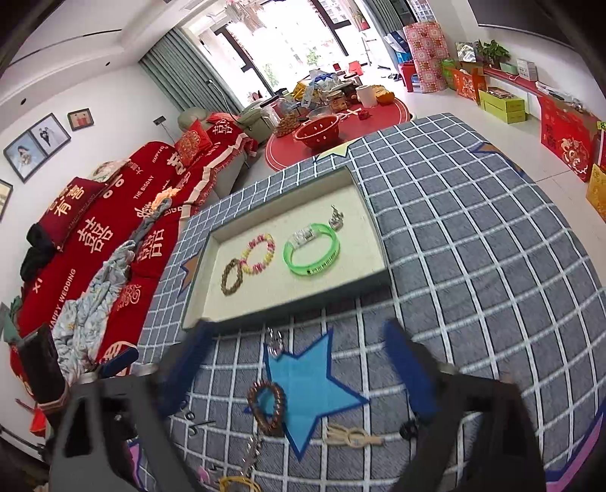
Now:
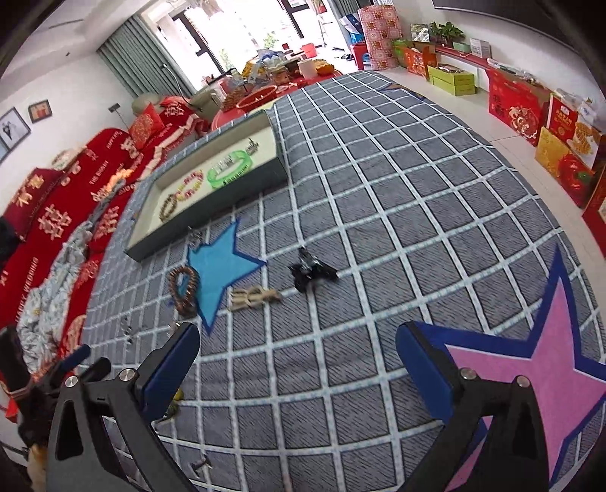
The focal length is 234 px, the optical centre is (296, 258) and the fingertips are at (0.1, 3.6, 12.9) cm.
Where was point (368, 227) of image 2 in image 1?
[479, 374]
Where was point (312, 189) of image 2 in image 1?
[422, 312]
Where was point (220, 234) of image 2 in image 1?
[308, 345]
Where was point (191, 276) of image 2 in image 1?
[276, 397]
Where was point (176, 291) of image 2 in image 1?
[257, 406]
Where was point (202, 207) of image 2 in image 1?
[283, 308]
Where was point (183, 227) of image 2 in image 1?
[258, 321]
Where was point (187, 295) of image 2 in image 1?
[274, 420]
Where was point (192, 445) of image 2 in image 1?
out of view
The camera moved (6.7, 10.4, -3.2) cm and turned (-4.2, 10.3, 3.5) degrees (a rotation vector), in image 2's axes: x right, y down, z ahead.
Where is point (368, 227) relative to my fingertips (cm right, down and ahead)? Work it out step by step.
In image 1: (479, 374)
Lens distortion: too large to triangulate
Depth ≈ 19.3 cm
Right of the camera ≈ 6.2 cm
Down from the camera ≈ -2.7 cm
Offset = (right, down, depth) − fingertips = (6.2, -2.7, 19.3) − (0.1, 3.6, 12.9) = (6.1, -6.3, 6.4) cm
Is that point where the fingertips would close? no
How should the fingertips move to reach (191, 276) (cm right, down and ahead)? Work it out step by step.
In image 1: (276, 397)
Lens distortion: too large to triangulate
Depth ≈ 23.7 cm
Right of the camera ≈ -11.6 cm
Down from the camera ≈ 1.9 cm
Offset = (right, down, depth) − fingertips = (-11.6, 1.9, 23.7) − (0.1, 3.6, 12.9) = (-11.7, -1.7, 10.8) cm
Is that point where the fingertips would close? no
